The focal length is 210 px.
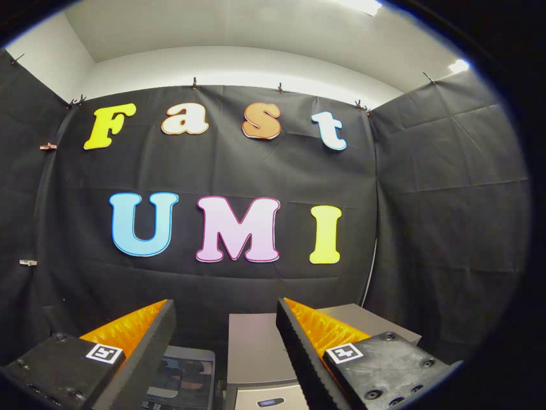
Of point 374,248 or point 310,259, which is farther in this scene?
point 374,248

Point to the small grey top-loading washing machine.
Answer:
(179,385)

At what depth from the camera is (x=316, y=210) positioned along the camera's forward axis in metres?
0.945

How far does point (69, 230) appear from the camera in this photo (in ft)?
2.030

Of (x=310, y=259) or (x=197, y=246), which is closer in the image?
(x=197, y=246)

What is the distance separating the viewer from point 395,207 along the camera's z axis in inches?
36.55

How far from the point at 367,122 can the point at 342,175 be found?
1.520 feet

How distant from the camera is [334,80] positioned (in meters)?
1.181

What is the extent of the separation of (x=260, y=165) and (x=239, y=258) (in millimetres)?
472

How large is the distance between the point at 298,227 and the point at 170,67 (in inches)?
53.81

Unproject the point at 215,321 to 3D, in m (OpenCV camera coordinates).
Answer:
(-0.216, 0.549, 0.719)

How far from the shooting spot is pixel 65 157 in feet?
2.223

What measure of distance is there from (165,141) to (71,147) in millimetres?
579

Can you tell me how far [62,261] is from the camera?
565 mm

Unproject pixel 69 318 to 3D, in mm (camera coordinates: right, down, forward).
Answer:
(-958, 637, 496)

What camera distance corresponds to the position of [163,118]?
879mm

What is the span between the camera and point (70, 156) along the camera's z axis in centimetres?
69.0

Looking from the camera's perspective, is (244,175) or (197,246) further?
(244,175)
